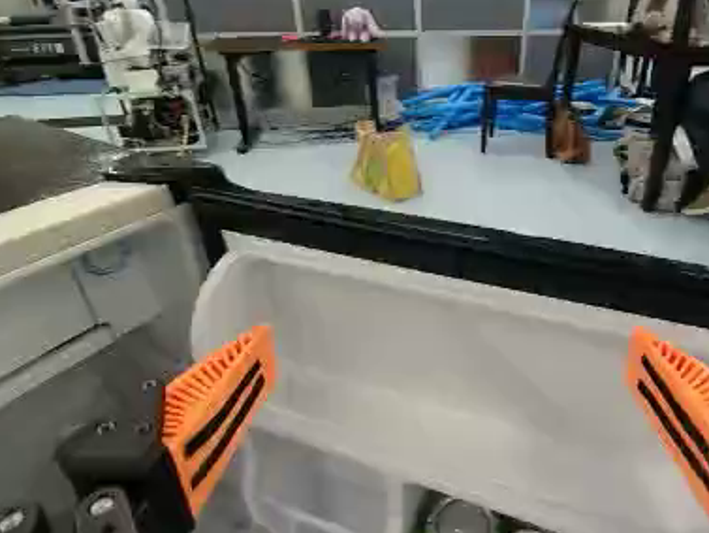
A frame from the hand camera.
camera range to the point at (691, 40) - 5 ft
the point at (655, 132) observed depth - 6 ft
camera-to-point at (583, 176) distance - 8 ft
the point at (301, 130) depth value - 11 ft
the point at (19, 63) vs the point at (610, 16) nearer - the point at (610, 16)
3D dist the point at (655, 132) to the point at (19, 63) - 19 ft
